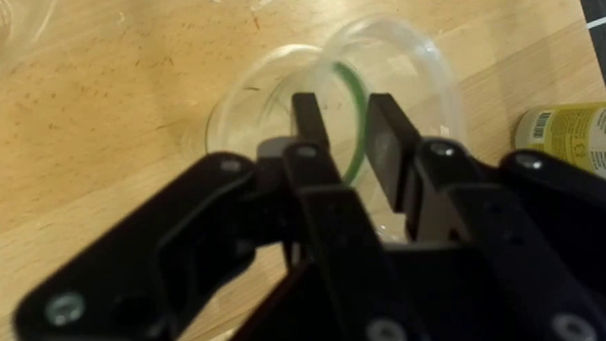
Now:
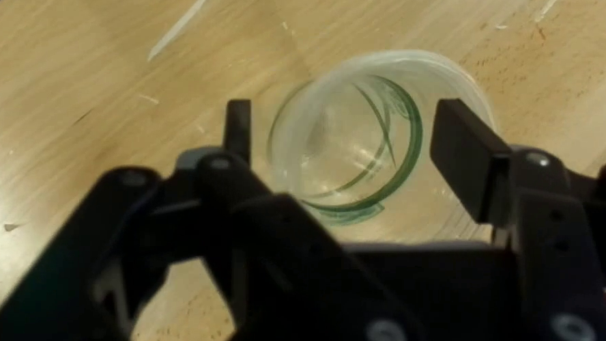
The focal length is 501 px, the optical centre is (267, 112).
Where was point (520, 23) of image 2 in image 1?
[236, 4]
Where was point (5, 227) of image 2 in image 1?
out of view
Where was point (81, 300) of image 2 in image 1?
on the gripper
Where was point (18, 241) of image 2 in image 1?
out of view
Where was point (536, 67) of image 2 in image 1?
[245, 52]
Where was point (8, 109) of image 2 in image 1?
out of view
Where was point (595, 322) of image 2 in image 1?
on the gripper
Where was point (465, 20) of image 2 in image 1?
out of view
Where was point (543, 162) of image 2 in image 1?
on the gripper
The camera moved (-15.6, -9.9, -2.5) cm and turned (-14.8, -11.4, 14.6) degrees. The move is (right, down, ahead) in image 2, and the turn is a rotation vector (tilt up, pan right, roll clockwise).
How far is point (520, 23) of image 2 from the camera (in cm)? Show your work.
Match in image 1: (236, 4)
Lens distortion: small
Corrected for the turn = (236, 4) rotated by (14.8, 11.4, -14.6) degrees = (291, -143)
Disparity in x = 291 − 520 = -229 px
Pixels from centre = 291 − 267 = 24 px
Depth = (focal length × move right − pixels from centre × move ahead) / disparity = (501 × (-15.6) − 24 × (-2.5)) / (-229) = (-7815.6 − (-60)) / (-229) = -7755.6 / (-229) = 33.9 cm
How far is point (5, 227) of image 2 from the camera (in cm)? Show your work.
Match in image 1: out of view, so can't triangulate
Depth by eye ≈ 28.0 cm
